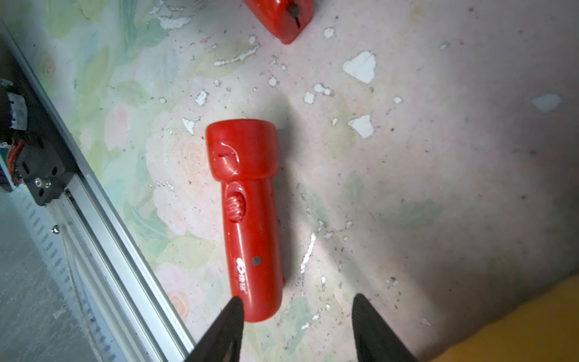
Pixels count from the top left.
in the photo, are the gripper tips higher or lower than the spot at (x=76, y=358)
higher
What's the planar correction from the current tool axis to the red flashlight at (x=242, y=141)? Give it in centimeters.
3.0 left and 5.7 up
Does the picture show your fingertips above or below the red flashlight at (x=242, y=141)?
below
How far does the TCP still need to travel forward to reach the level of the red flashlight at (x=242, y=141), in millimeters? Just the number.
54
